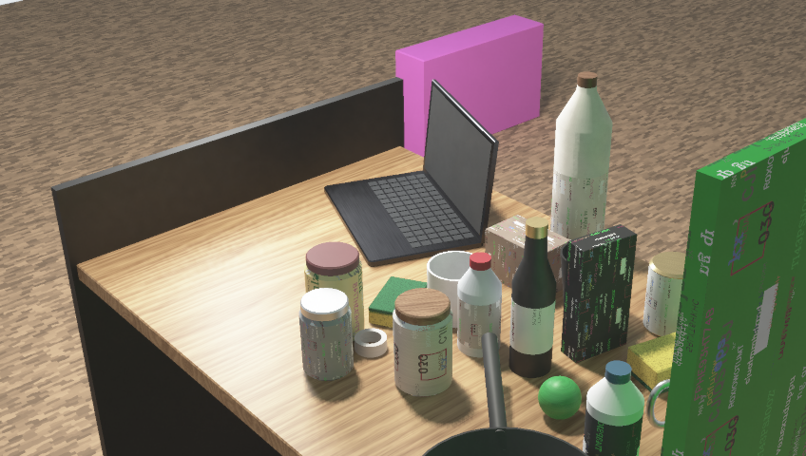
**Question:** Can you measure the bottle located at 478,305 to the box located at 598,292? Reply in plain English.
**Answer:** Straight-line distance, the bottle located at 478,305 to the box located at 598,292: 0.17 m.

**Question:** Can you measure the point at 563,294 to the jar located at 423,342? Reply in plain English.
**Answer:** Straight-line distance, the point at 563,294 to the jar located at 423,342: 0.36 m.

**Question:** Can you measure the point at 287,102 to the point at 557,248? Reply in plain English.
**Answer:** Straight-line distance, the point at 287,102 to the point at 557,248: 2.71 m.

